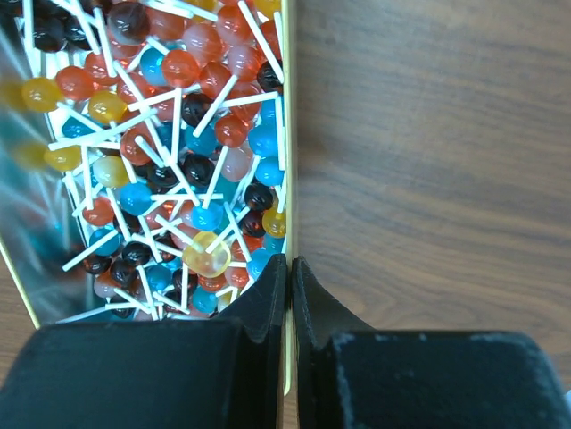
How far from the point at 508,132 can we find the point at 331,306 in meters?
0.142

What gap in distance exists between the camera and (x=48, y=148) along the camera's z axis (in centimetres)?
16.1

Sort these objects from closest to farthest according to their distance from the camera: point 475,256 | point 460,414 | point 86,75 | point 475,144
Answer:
point 460,414 → point 86,75 → point 475,144 → point 475,256

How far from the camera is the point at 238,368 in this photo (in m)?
0.038

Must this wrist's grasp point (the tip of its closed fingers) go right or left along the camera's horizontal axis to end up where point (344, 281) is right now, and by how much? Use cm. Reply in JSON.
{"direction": "right", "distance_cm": 3.5}

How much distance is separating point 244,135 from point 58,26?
8.4 centimetres

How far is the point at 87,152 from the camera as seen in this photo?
15.7 cm

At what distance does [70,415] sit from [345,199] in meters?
0.172

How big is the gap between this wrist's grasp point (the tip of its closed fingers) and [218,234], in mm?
41

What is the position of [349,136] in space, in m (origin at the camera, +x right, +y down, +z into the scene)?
(0.028, -0.041, 0.174)

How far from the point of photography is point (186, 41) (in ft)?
0.439

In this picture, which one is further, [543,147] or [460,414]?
[543,147]

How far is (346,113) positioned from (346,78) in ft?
0.053

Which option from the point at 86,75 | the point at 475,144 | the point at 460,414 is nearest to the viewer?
the point at 460,414

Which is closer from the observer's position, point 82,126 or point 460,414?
point 460,414

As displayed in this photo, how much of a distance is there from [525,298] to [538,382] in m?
0.243

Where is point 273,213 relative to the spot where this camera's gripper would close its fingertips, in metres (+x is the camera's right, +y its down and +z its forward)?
(-0.007, -0.021, 0.014)

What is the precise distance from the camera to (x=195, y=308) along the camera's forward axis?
188 mm

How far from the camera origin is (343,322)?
0.262 feet

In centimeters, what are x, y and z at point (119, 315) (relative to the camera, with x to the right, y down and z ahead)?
(-9.6, 5.3, 19.3)

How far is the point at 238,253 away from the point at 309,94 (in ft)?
0.273

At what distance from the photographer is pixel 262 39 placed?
129mm

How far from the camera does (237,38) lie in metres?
0.135

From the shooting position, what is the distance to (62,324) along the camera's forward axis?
35 mm

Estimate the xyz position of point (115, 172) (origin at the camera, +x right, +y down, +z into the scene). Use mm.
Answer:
(-79, -21, 156)

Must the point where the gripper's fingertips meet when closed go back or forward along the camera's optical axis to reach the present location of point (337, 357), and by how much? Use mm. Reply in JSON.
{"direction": "back", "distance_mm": 115}
